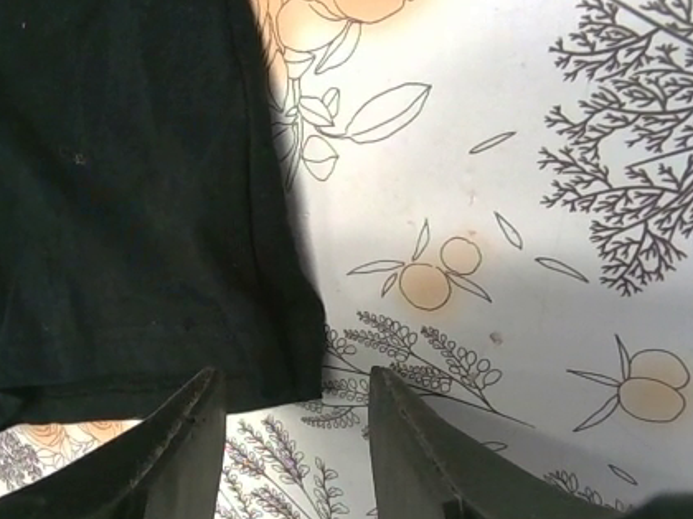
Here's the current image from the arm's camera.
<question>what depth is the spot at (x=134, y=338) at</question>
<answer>approx. 186 mm</answer>
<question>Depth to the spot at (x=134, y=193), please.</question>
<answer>approx. 170 mm</answer>
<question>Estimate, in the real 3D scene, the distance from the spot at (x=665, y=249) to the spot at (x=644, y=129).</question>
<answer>approx. 21 mm</answer>
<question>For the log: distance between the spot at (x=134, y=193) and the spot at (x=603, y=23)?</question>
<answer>approx. 117 mm</answer>
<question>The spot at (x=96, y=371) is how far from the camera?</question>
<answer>approx. 200 mm</answer>
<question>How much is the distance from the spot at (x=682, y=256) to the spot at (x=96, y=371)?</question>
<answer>approx. 166 mm</answer>
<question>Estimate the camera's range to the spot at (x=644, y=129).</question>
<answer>approx. 110 mm</answer>
